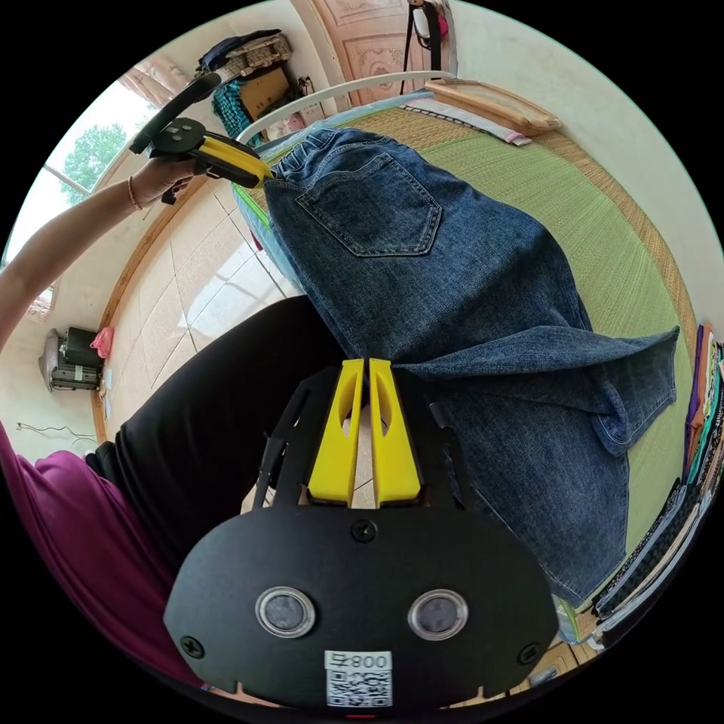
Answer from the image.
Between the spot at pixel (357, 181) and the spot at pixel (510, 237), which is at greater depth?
My answer is the spot at pixel (357, 181).
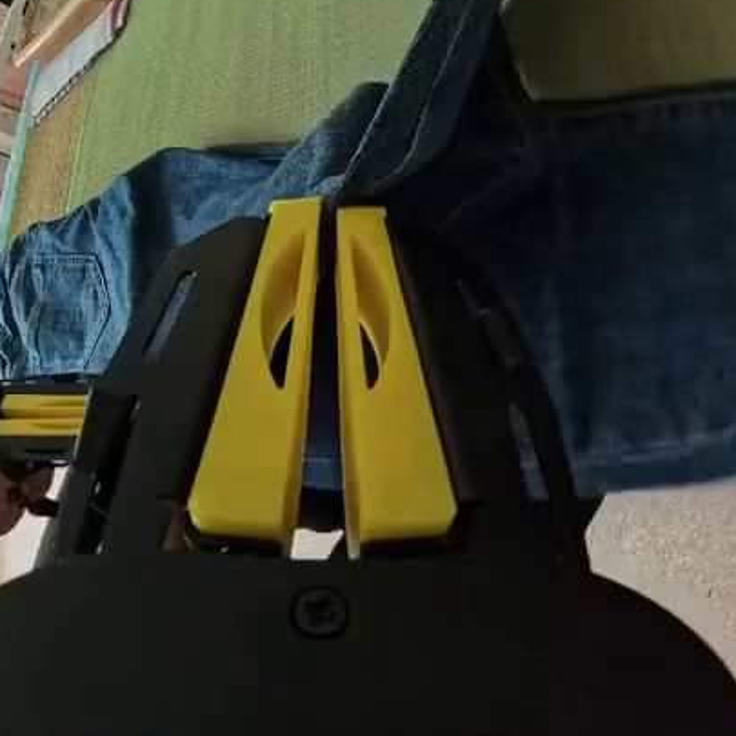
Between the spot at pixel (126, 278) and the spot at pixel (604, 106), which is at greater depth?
My answer is the spot at pixel (126, 278).
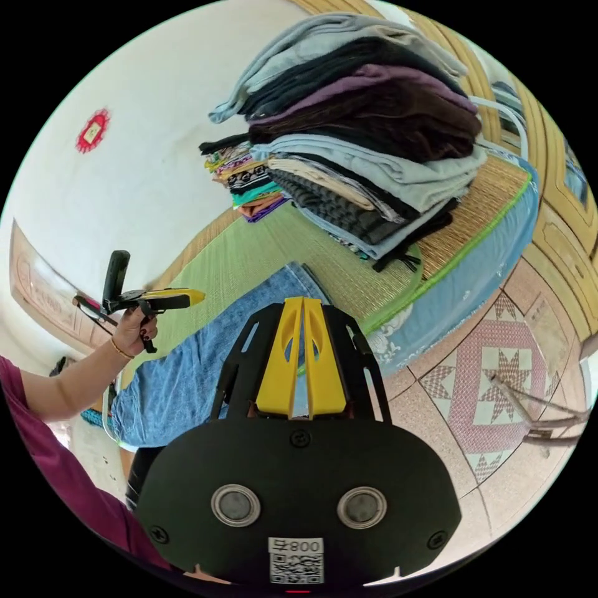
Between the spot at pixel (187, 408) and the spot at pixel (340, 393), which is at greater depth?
My answer is the spot at pixel (187, 408).
